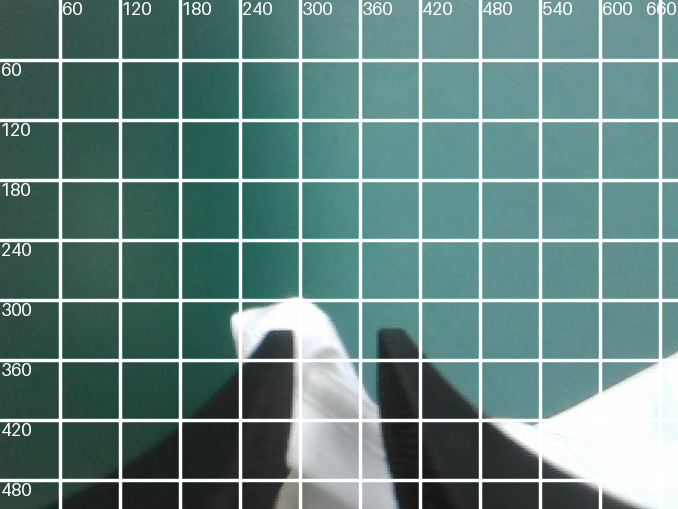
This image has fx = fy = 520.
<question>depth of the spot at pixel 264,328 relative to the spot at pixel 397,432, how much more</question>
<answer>17.2 cm</answer>
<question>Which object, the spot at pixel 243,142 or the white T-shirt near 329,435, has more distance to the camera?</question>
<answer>The spot at pixel 243,142</answer>
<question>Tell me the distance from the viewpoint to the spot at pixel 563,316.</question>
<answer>27.6 cm</answer>
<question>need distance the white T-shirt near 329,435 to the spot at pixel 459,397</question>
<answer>16.5 cm</answer>
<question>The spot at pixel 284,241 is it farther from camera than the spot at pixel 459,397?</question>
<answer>Yes</answer>
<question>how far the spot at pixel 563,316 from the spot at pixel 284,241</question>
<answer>15.4 cm</answer>
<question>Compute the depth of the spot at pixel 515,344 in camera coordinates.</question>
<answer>26.9 cm</answer>
